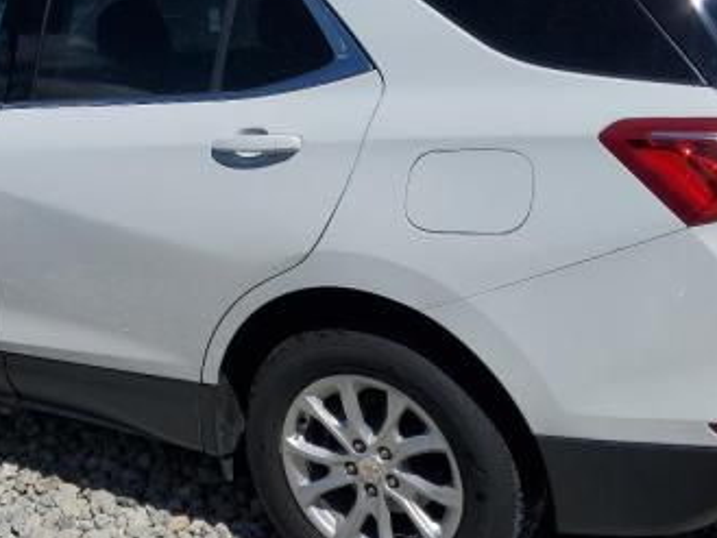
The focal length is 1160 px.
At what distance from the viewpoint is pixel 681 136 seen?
240cm

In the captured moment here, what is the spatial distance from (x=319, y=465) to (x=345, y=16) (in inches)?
44.9

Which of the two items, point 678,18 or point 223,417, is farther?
point 223,417

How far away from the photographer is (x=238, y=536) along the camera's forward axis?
3397 mm

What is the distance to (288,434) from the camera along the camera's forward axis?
9.88 feet

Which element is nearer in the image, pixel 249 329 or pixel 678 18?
pixel 678 18

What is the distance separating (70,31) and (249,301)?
1.03m

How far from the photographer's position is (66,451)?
3.97 meters

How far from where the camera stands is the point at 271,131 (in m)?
2.79

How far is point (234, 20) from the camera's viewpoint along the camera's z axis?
2975 millimetres

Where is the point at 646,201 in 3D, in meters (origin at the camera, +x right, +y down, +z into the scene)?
(0.58, -0.14, 2.42)

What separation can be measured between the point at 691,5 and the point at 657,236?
0.51 m

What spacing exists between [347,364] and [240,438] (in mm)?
714

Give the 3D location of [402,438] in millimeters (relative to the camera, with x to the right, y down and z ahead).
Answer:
(103, 412, 2841)

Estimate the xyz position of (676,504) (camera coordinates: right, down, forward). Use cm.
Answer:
(69, 51, 259)

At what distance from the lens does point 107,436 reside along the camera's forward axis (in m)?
4.04

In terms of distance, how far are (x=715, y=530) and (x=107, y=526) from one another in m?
1.75

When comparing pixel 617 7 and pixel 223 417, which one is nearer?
pixel 617 7

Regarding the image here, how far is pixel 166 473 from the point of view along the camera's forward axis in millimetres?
3778

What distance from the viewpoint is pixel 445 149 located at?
258 cm

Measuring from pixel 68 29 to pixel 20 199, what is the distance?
0.52m
